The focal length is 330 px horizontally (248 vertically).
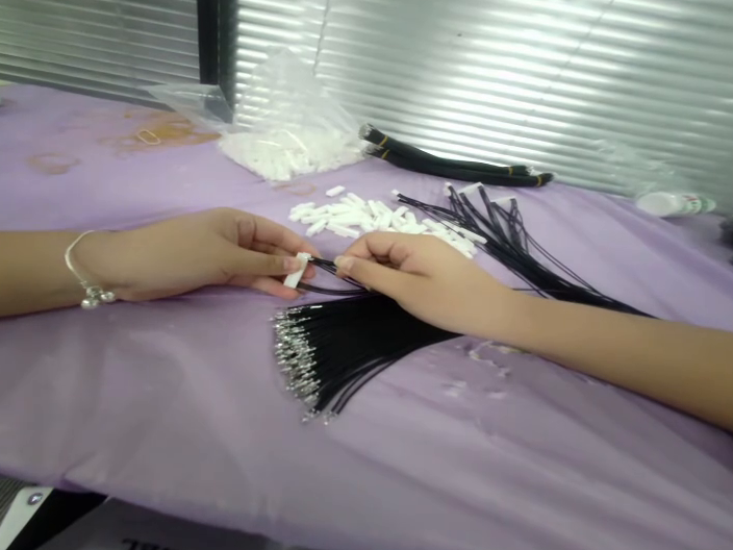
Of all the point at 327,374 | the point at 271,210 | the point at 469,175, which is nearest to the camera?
the point at 327,374

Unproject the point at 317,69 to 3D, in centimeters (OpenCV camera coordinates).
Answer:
(-7.8, -45.1, 47.8)

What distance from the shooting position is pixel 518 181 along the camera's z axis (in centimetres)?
56.3

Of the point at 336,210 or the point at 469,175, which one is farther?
the point at 469,175

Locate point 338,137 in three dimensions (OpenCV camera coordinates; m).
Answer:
(-0.043, -0.284, 0.474)

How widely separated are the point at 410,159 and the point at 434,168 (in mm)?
46

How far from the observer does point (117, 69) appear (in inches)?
18.36

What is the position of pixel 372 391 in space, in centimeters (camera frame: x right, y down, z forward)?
(0.2, 8.0, 18.9)

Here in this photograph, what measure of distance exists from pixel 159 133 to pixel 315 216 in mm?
326

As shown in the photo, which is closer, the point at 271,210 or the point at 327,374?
the point at 327,374

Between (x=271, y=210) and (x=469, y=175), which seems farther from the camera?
(x=469, y=175)

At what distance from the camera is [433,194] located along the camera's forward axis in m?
0.445

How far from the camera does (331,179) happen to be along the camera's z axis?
404mm

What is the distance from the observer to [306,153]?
41.1 cm

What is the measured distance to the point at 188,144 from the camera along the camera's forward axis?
0.395 m

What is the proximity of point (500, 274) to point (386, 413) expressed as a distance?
197mm

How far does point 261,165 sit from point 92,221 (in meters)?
0.210

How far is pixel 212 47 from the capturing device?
1.384ft

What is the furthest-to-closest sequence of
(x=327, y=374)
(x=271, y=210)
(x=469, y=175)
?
(x=469, y=175), (x=271, y=210), (x=327, y=374)

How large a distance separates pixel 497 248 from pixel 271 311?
242mm

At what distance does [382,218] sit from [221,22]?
485mm

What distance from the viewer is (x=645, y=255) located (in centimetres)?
42.1

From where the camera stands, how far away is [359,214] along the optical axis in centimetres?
33.2
